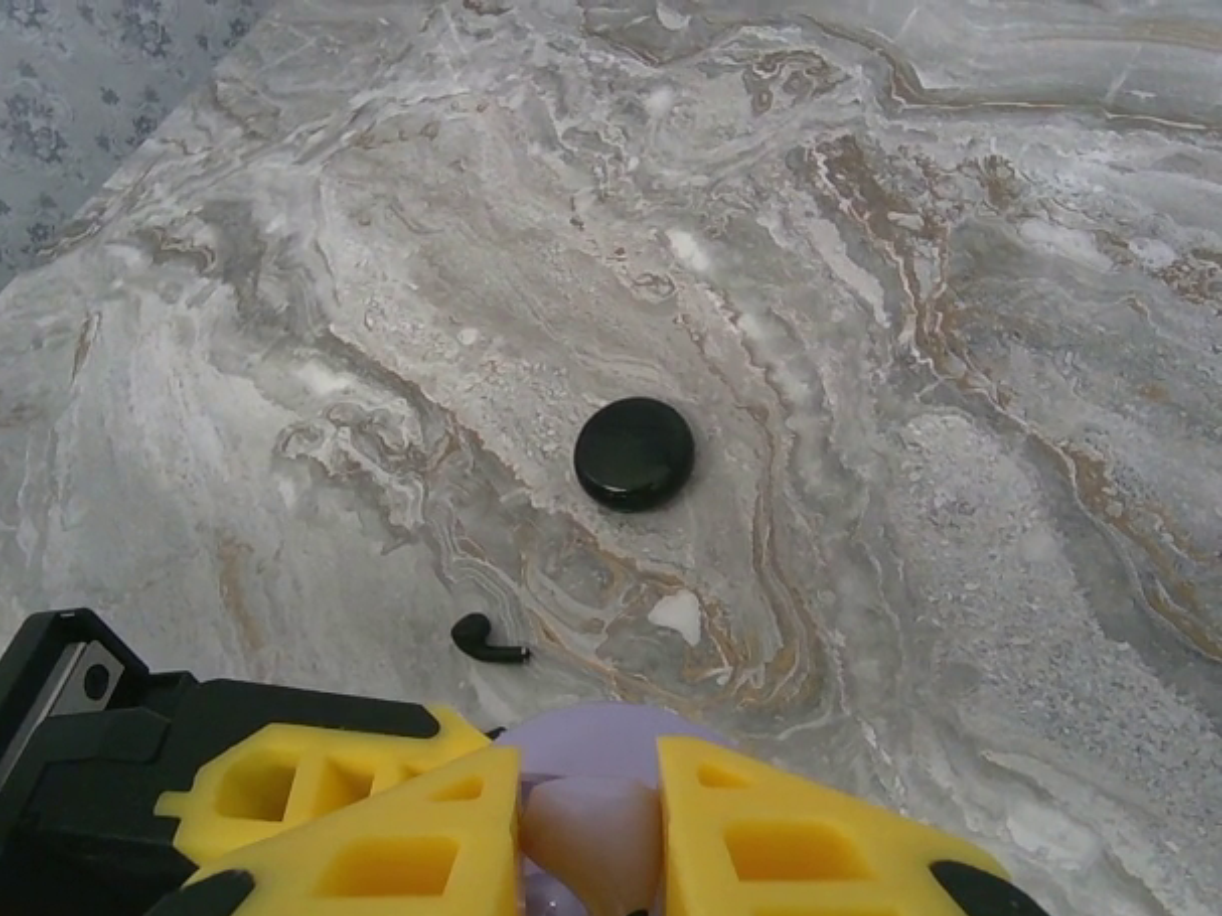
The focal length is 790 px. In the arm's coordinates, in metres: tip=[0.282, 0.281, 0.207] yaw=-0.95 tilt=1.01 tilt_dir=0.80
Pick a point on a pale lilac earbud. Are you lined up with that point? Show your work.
Pale lilac earbud: pixel (588, 830)
Going straight down, the gripper lands at: (589, 780)
Offset right in the image ≈ 0.003 m
Offset up in the image ≈ -0.007 m
Image right, in the arm's axes = (cos(yaw), sin(yaw)) = (cos(-0.95), sin(-0.95)) = (0.582, -0.813)
Image up, in the arm's axes = (-sin(yaw), cos(yaw)) = (0.813, 0.582)
Move = offset right × image right + offset up × image up = 0.003 × (0.582, -0.813) + (-0.007) × (0.813, 0.582) = (-0.004, -0.007) m
New position = tip + move = (0.282, 0.281) + (-0.004, -0.007) = (0.278, 0.274) m
Distance to move = √((-0.004)² + (-0.007)²) = 0.008 m
Lined up (within 0.02 m)? 0.008 < 0.02, so yes
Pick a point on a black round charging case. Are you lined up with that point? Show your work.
Black round charging case: pixel (637, 453)
Going straight down, the gripper lands at: (589, 780)
Offset right in the image ≈ -0.025 m (as if seen from straight overhead; perspective puts the point's pixel right of the landing spot)
Offset up in the image ≈ 0.149 m
Image right, in the arm's axes = (cos(yaw), sin(yaw)) = (cos(-0.95), sin(-0.95)) = (0.582, -0.813)
Image up, in the arm's axes = (-sin(yaw), cos(yaw)) = (0.813, 0.582)
Move = offset right × image right + offset up × image up = -0.025 × (0.582, -0.813) + 0.149 × (0.813, 0.582) = (0.107, 0.107) m
New position = tip + move = (0.282, 0.281) + (0.107, 0.107) = (0.389, 0.388) m
Distance to move = √(0.107² + 0.107²) = 0.151 m
Lined up (within 0.02 m)? 0.151 ≥ 0.02, so no
